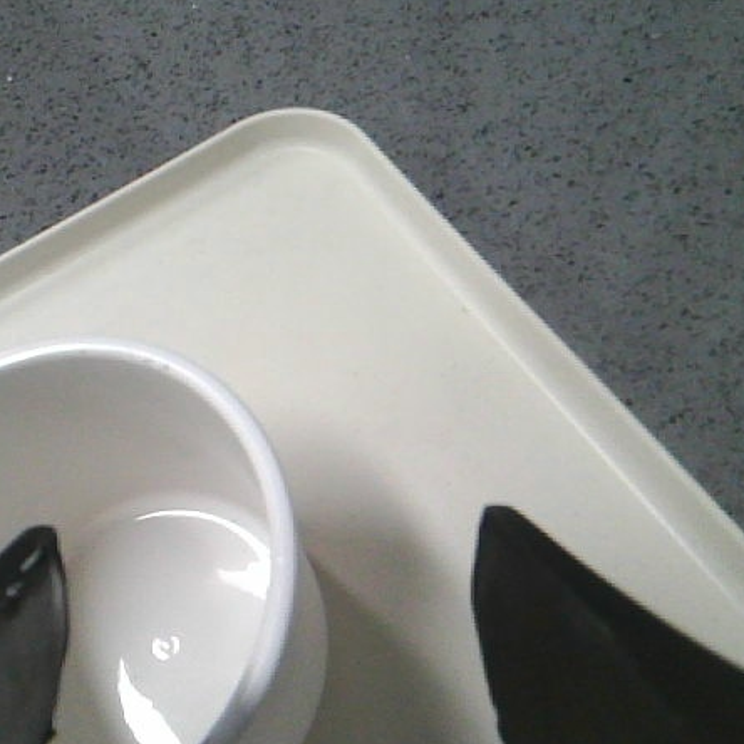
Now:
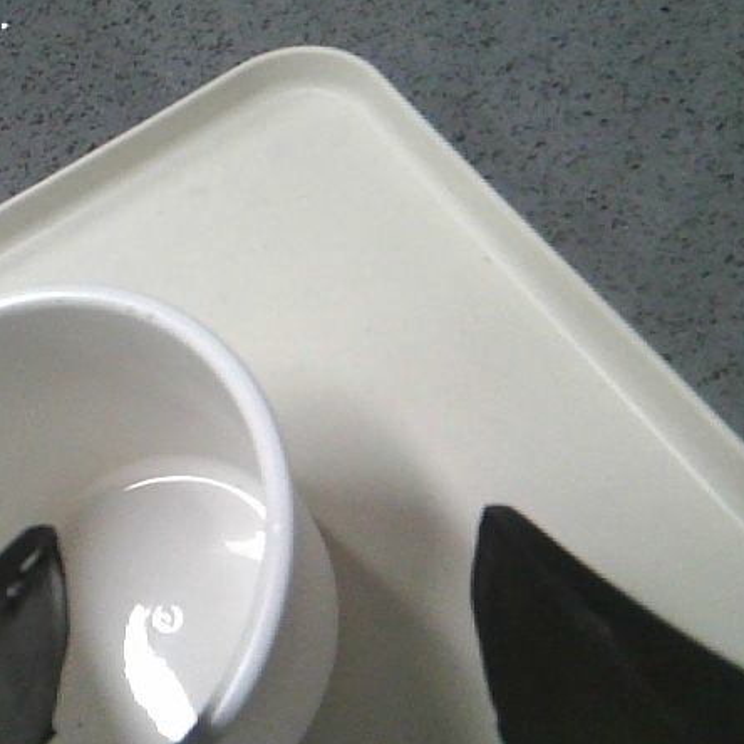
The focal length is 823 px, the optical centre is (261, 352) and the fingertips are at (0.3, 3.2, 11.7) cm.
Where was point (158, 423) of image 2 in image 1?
[161, 461]
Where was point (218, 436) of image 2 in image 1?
[218, 474]
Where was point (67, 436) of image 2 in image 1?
[77, 474]
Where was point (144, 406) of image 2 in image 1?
[150, 446]
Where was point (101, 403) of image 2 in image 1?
[110, 443]
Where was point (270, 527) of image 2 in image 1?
[274, 558]
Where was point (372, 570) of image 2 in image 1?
[360, 598]
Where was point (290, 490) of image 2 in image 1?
[292, 525]
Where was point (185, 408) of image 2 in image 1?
[188, 448]
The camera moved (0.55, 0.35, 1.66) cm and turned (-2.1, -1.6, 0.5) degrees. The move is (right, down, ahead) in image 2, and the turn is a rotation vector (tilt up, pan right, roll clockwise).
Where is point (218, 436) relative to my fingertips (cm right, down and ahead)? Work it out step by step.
In image 1: (218, 474)
Lens distortion: small
Without the rotation = (218, 474) rotated by (2.1, 1.6, -0.5) degrees = (242, 443)
Parallax in x = 242 − 218 = 24 px
Pixels from centre = 242 − 261 = -19 px
Depth = (focal length × move right − pixels from centre × move ahead) / parallax = (823 × 0.55 − (-19) × 1.66) / 24 = (452.65 − (-31.54)) / 24 = 484.19 / 24 = 20.2 cm
Right of the camera = (x − centre x) × depth / focal length = (218 − 261) × 20.2 / 823 = -1.1 cm
Down from the camera = (y − centre y) × depth / focal length = (436 − 352) × 20.2 / 823 = 2.1 cm
From the fingertips = (right, down, depth) − fingertips = (-1.1, 2.1, 20.2) − (0.3, 3.2, 11.7) = (-1.4, -1.1, 8.5) cm
Would the fingertips close on that exact spot? no
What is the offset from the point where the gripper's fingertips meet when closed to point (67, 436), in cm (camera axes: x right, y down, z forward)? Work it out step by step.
In image 1: (77, 474)
Lens distortion: small
Without the rotation = (77, 474) rotated by (2.1, 1.6, -0.5) degrees = (103, 444)
Parallax in x = 103 − 67 = 36 px
Pixels from centre = 103 − 261 = -158 px
Depth = (focal length × move right − pixels from centre × move ahead) / parallax = (823 × 0.55 − (-158) × 1.66) / 36 = (452.65 − (-262.28)) / 36 = 714.93 / 36 = 19.9 cm
Right of the camera = (x − centre x) × depth / focal length = (67 − 261) × 19.9 / 823 = -4.7 cm
Down from the camera = (y − centre y) × depth / focal length = (436 − 352) × 19.9 / 823 = 2.0 cm
From the fingertips = (right, down, depth) − fingertips = (-4.7, 2.0, 19.9) − (0.3, 3.2, 11.7) = (-5.0, -1.2, 8.2) cm
Would the fingertips close on that exact spot? no
